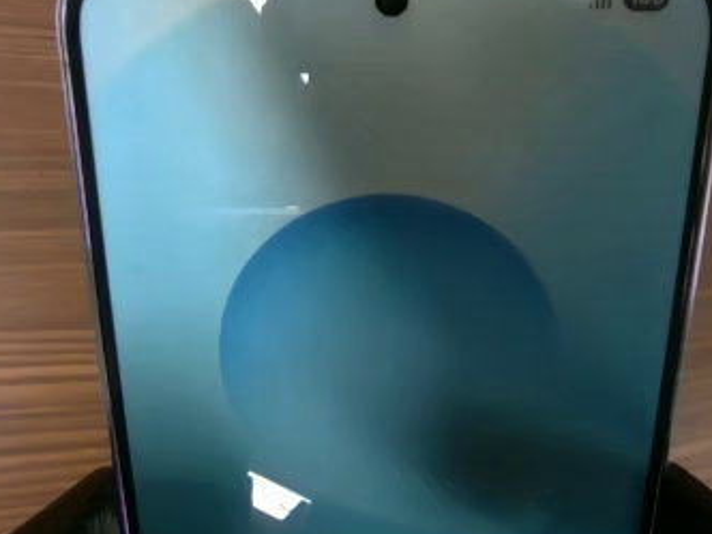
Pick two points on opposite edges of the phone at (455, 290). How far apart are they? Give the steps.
Physical span: about 7.3 cm
Endpoints: (95, 290), (691, 290)
Span in the image = 691 - 95 = 596 px
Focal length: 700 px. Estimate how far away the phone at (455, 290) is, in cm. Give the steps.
Depth = focal length * physical span / span in the image = 700 * 7.3 / 596 = 8.6 cm
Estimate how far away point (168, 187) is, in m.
0.08
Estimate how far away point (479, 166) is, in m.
0.08
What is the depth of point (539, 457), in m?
0.09
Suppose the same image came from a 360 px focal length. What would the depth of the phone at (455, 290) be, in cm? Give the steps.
Depth = focal length * physical span / span in the image = 360 * 7.3 / 596 = 4.4 cm
